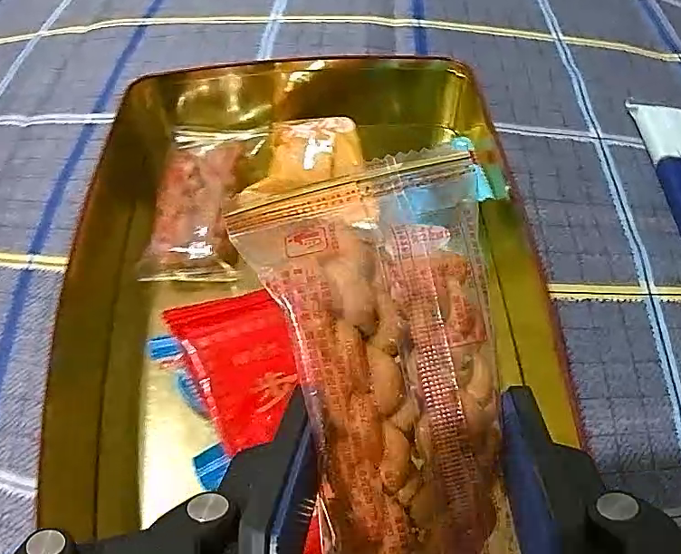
**Question:** How far from the camera would you say the pinkish packet at (196, 206) is? In m, please. Leave out the unit.
**Answer:** 0.25

**Question:** Range to the red packet at (235, 368)? In m, please. Leave out the unit.
**Answer:** 0.19

**Question:** closer one? pixel (465, 206) / pixel (679, 105)
**Answer:** pixel (465, 206)

**Question:** What's the camera's distance to the gold-lined tin box at (83, 331)? In m, please. Leave out the unit.
**Answer:** 0.20

**Question:** From this vantage point, how far off is pixel (530, 364)? In m, please. Leave out the unit.
**Answer:** 0.20

**Question:** Which is nearest the camera out of pixel (406, 378) and pixel (187, 207)?
**Answer:** pixel (406, 378)

**Question:** Pixel (488, 73) is how far from the camera? In m, please. Leave out the unit.
**Answer:** 0.33

**Question:** How far does the camera sit from pixel (589, 181)? In m, please. Leave out the unit.
**Answer:** 0.28

